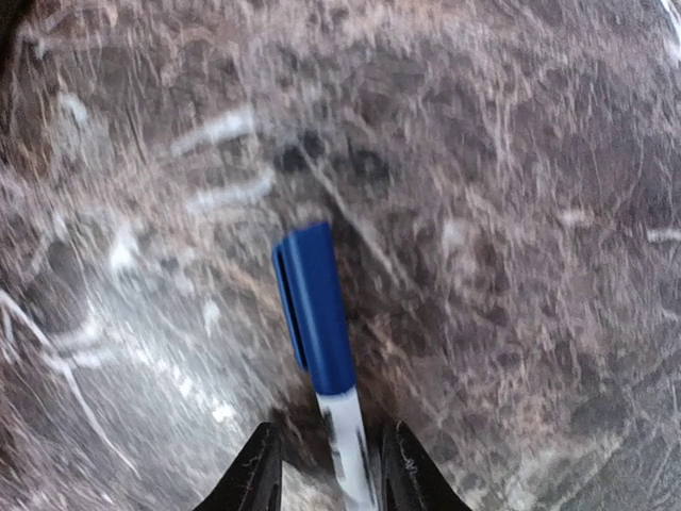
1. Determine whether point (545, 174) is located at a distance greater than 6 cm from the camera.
yep
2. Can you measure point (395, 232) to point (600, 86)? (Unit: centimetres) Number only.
8.0
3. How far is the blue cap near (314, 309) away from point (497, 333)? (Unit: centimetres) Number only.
5.1
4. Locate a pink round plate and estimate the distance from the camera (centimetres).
no pink round plate in this image
